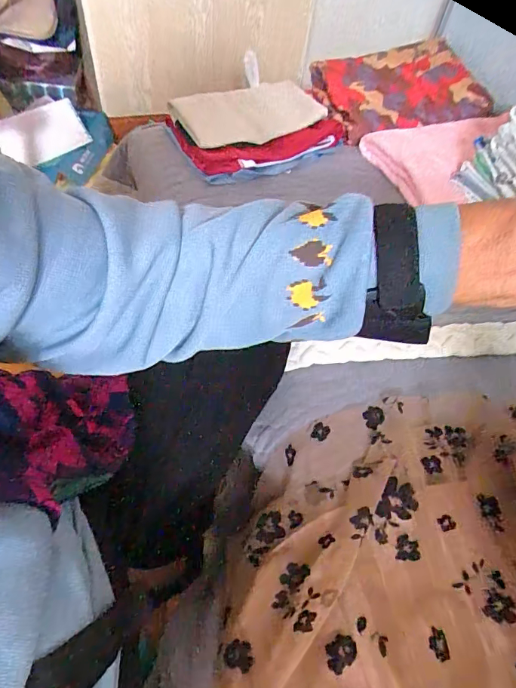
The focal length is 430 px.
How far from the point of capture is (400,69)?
0.848 metres

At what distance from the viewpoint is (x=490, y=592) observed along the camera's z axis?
0.381 m

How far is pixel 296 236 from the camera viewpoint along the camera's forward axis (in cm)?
23.4

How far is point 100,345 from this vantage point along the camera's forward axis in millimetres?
250

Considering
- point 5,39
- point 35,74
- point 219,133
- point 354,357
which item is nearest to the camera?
point 354,357

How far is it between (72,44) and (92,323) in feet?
6.321

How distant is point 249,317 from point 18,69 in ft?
5.981

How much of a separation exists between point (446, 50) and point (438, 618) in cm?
98.4

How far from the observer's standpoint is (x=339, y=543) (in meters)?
0.406

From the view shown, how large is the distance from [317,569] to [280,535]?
2.30 inches

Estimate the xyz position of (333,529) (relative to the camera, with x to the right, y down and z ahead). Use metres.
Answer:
(0.074, 0.182, 0.420)

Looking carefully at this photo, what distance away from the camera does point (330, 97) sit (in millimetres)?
846

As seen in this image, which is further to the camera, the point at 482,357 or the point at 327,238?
the point at 482,357

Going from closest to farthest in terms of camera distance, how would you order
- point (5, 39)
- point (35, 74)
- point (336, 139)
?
point (336, 139) → point (5, 39) → point (35, 74)

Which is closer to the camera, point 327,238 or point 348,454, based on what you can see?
point 327,238

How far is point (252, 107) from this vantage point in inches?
33.31

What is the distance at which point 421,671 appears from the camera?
343 mm

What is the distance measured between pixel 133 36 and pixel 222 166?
1.359 metres

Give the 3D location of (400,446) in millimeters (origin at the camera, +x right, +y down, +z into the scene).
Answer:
(155, 112, 464)

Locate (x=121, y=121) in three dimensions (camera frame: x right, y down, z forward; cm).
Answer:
(-47.5, -77.4, 148.6)

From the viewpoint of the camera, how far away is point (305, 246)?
23.8cm

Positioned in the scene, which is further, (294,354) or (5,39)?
(5,39)

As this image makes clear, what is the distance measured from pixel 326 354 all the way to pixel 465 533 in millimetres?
236
